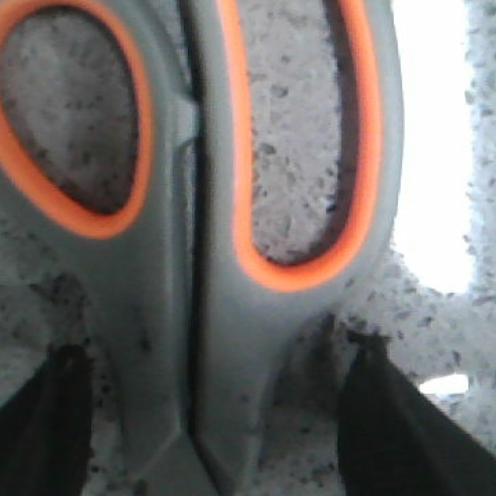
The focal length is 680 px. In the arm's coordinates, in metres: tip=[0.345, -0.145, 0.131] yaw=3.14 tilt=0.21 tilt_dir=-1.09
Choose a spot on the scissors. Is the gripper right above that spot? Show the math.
Scissors: at (198, 326)
Where the gripper would land: (219, 379)
Gap right in the picture ≈ -0.004 m
Gap up in the picture ≈ 0.009 m
Picture right, in the arm's axes = (cos(yaw), sin(yaw)) = (cos(3.14), sin(3.14)) = (-1.000, 0.002)
Picture up, in the arm's axes = (-sin(yaw), cos(yaw)) = (-0.002, -1.000)
Move = gap right * picture right + gap up * picture up = -0.004 * (-1.000, 0.002) + 0.009 * (-0.002, -1.000) = (0.004, -0.009) m
New position = tip + move = (0.345, -0.145) + (0.004, -0.009) = (0.349, -0.154) m
Distance to move = sqrt(0.004^2 + (-0.009)^2) = 0.010 m
Lined up (within 0.02 m)? 0.010 < 0.02, so yes
